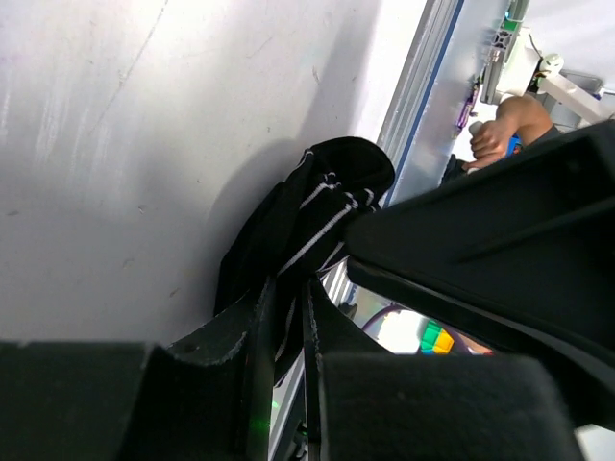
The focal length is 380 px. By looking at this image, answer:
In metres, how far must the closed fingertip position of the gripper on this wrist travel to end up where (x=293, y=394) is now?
0.203

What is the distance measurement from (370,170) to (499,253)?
5.5 centimetres

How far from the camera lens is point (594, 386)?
115mm

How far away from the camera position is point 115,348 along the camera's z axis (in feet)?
0.111

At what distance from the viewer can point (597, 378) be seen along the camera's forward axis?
0.356 ft

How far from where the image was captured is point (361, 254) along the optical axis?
0.126m

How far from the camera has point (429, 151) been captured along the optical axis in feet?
1.477

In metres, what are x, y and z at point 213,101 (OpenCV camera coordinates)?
(-0.024, -0.035, 0.099)

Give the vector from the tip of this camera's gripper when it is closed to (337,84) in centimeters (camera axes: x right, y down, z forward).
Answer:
(2.0, -8.2, 1.4)

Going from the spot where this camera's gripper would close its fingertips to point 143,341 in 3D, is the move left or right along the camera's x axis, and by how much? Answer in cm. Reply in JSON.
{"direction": "left", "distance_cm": 4.2}

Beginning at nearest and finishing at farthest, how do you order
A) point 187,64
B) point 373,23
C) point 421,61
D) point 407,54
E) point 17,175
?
point 17,175 → point 187,64 → point 373,23 → point 407,54 → point 421,61

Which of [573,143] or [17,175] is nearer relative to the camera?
[17,175]

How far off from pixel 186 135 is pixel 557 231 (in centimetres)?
11.3

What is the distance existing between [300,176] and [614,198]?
93 millimetres

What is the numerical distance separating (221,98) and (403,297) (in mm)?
98

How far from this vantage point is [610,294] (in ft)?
0.360

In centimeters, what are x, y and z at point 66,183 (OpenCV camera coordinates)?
(-4.6, -0.9, 7.2)

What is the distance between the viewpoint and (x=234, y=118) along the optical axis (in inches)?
4.34

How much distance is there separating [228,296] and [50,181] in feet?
0.235

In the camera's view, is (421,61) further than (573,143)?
Yes

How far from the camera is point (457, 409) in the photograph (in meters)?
0.031

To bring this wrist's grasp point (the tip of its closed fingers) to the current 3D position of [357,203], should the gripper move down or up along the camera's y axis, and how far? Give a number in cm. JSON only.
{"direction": "up", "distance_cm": 2.8}

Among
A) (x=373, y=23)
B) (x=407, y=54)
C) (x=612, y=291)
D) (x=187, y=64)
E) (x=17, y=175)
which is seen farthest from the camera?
(x=407, y=54)

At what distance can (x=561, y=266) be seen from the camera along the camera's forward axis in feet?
0.373

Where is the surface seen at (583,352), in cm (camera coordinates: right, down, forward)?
(7.5, 3.3, 10.1)

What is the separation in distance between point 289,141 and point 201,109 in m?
0.053

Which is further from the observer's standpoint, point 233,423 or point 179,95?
point 179,95
